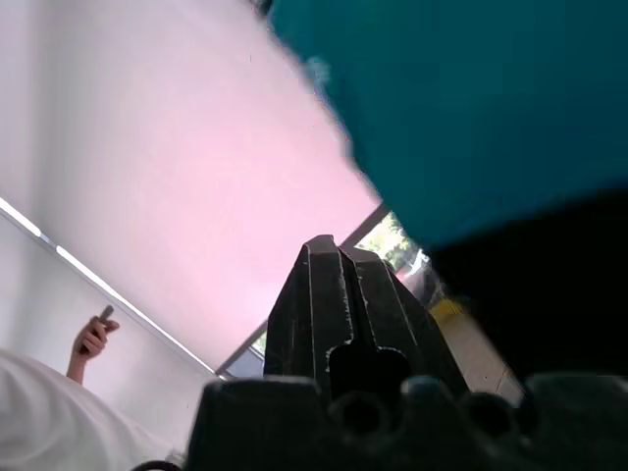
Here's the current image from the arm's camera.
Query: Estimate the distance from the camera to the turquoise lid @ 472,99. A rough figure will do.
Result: I'd estimate 3 inches.
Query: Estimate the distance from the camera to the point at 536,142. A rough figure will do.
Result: I'd estimate 3 inches.
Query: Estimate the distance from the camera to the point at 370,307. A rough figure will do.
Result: I'd estimate 3 inches.
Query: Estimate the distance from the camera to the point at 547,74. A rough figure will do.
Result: I'd estimate 3 inches.
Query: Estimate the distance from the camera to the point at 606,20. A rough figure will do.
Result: I'd estimate 3 inches.
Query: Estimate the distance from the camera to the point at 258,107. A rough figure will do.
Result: I'd estimate 34 inches.
